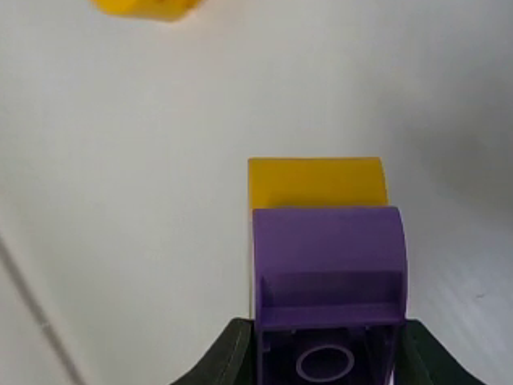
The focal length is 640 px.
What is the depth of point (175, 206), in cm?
30.7
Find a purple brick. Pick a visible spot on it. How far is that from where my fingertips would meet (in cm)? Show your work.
Where the fingertips would meet: at (326, 335), depth: about 14.9 cm
Purple brick: at (329, 262), depth: about 12.9 cm
Forward = object depth - fingertip depth = 12.9 - 14.9 = -2.0 cm
Right of the fingertips: about 0.1 cm
Down from the fingertips: about -1.7 cm
Total distance = sqrt(forward^2 + right^2 + down^2) = sqrt((-2.0)^2 + 0.1^2 + (-1.7)^2) = 2.6 cm
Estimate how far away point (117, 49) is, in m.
0.305
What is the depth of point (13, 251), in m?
0.378
